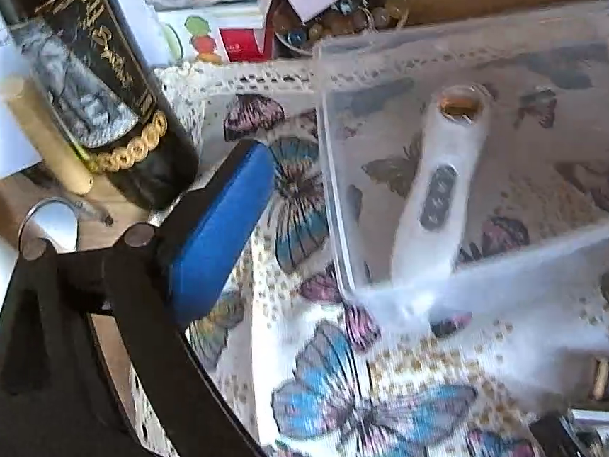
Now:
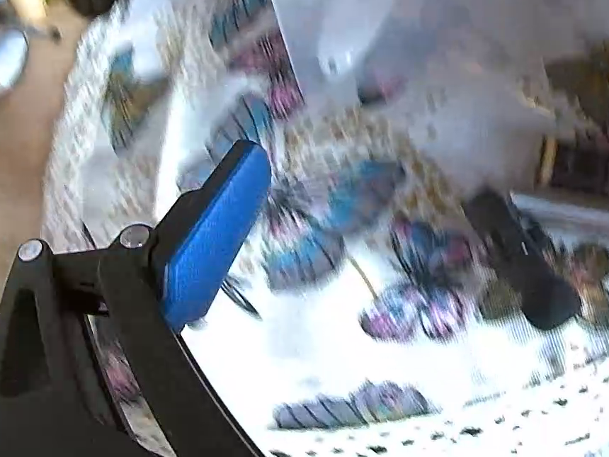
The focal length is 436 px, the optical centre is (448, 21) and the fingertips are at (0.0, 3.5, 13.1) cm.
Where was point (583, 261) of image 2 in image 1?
out of view
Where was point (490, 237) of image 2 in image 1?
[551, 449]
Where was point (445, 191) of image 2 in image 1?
[511, 406]
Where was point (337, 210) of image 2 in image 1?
[418, 425]
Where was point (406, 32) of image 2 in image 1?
[472, 264]
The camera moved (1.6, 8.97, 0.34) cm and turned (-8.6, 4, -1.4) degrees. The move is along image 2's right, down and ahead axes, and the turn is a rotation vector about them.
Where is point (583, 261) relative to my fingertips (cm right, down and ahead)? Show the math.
Match in image 1: out of view, so can't triangulate
Depth ~ 14.6 cm
Right of the camera ~ 5.3 cm
Down from the camera ~ 9.4 cm
Offset = (right, down, depth) - fingertips = (5.3, 9.4, 14.6) - (0.0, 3.5, 13.1) = (5.3, 5.9, 1.5) cm
Would the fingertips close on that exact spot? no
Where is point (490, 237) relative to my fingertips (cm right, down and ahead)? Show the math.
Match in image 1: (551, 449)
Lens distortion: too large to triangulate
Depth ~ 15.2 cm
Right of the camera ~ 1.6 cm
Down from the camera ~ 8.3 cm
Offset = (right, down, depth) - fingertips = (1.6, 8.3, 15.2) - (0.0, 3.5, 13.1) = (1.6, 4.8, 2.1) cm
Would the fingertips close on that exact spot? no
